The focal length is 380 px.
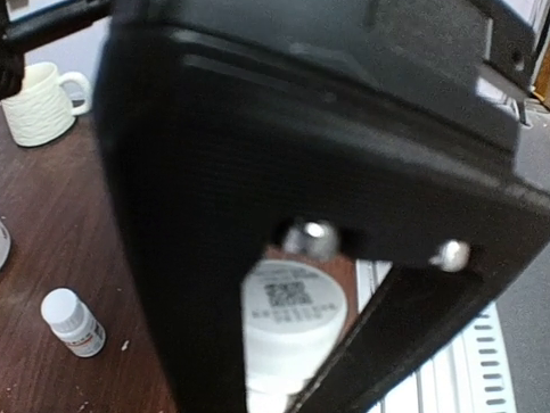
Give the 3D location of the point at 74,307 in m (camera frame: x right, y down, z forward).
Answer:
(-0.139, 0.071, 0.236)

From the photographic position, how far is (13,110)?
0.413m

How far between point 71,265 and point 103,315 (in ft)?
0.226

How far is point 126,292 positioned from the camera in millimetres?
311

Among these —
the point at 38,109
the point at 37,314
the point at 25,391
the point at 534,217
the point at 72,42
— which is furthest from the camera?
the point at 72,42

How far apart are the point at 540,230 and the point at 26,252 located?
0.414 metres

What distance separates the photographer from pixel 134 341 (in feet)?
0.917

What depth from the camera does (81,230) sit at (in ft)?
1.171

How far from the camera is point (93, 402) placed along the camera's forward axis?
9.51 inches

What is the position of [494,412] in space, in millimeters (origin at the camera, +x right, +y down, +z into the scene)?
(170, 158, 233)

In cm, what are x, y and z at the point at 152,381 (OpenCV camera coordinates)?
(-9.2, 13.2, 25.8)

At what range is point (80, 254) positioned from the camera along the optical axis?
1.104ft

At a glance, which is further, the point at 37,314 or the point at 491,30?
the point at 37,314

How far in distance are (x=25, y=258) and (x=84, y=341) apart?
0.469ft

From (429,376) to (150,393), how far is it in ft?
0.692

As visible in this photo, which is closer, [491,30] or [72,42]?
[491,30]

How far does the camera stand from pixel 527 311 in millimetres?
292

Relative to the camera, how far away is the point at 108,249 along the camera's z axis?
13.46 inches

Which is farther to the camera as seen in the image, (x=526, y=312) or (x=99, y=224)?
(x=99, y=224)

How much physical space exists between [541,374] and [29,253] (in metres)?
0.493

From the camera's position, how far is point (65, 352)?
26.7cm

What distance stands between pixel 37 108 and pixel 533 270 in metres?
0.609

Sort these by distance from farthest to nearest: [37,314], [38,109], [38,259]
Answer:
[38,109] → [38,259] → [37,314]
